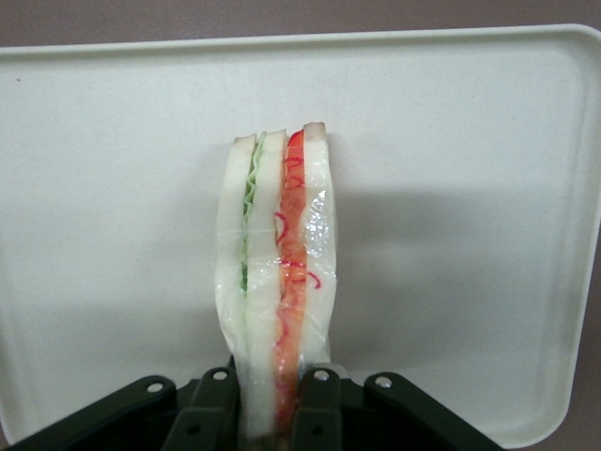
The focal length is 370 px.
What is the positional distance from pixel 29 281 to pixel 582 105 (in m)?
0.345

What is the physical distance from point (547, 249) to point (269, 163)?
0.183 metres

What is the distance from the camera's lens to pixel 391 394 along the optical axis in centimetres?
10.6

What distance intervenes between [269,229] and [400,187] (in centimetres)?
10.1

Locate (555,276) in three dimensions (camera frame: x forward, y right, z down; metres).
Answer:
(0.230, 0.160, 0.029)

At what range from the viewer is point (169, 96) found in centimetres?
20.1

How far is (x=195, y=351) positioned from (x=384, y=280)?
0.432ft

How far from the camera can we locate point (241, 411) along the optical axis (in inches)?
4.59

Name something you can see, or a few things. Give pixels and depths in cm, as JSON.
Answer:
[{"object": "sandwich", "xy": [276, 272], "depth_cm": 13.9}, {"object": "cream tray", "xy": [450, 188], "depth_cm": 21.6}]

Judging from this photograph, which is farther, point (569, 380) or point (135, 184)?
point (569, 380)

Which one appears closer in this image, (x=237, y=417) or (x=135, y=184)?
(x=237, y=417)

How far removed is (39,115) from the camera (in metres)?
0.202

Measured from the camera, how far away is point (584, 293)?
0.764 ft

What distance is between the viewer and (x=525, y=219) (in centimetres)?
22.1

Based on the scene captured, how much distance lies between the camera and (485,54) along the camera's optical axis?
19.8cm

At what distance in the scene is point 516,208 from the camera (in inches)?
8.63

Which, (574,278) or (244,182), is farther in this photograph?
(574,278)

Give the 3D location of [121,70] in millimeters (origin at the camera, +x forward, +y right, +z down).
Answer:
(197, -99, -87)
